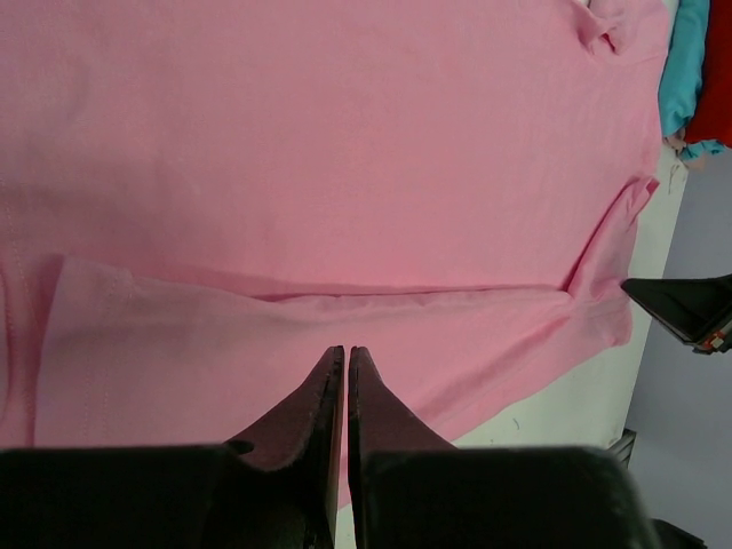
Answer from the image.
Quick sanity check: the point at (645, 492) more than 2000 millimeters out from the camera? no
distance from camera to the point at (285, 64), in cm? About 19.1 centimeters.
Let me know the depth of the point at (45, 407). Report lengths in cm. Roughly 15.4 centimeters from the viewpoint.
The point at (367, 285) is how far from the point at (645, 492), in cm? Roughly 84.0 centimeters in a straight line.
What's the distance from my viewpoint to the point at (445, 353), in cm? It's 31.8 centimeters away.
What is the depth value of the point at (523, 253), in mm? Around 371 millimeters.
